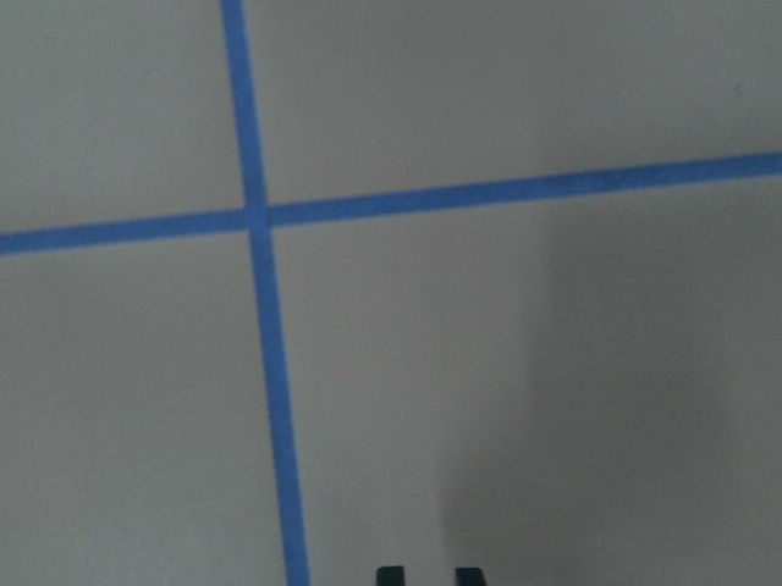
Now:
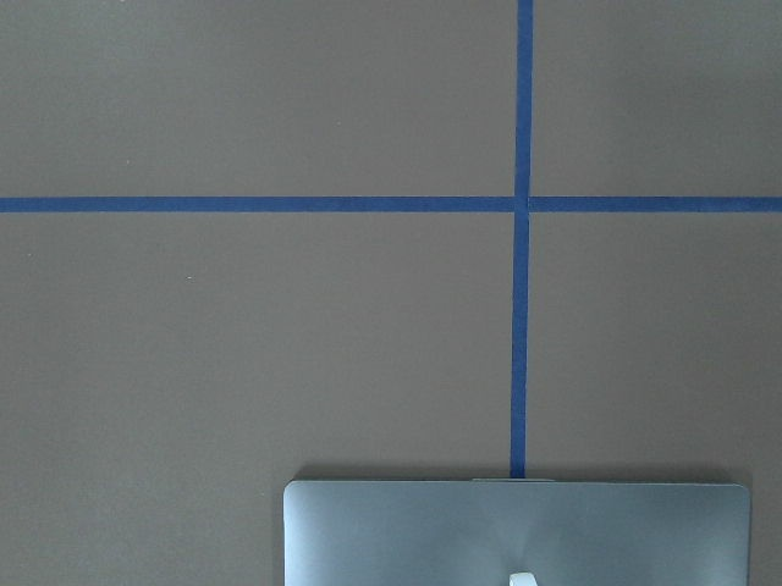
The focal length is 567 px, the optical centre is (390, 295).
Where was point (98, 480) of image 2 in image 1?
out of view
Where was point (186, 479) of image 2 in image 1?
out of view
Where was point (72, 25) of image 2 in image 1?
out of view
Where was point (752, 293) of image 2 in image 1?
out of view
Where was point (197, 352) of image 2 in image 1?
out of view
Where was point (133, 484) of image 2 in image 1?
out of view
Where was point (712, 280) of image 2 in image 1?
out of view
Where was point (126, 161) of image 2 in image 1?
out of view
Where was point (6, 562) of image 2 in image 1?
out of view
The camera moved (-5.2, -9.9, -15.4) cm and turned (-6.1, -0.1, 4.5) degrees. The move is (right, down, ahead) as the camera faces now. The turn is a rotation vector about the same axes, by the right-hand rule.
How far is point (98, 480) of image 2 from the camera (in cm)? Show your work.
Match in image 1: out of view, so can't triangulate
Depth by eye ≈ 39.7 cm
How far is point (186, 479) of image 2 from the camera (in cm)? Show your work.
Match in image 1: out of view, so can't triangulate
Depth by eye ≈ 39.4 cm
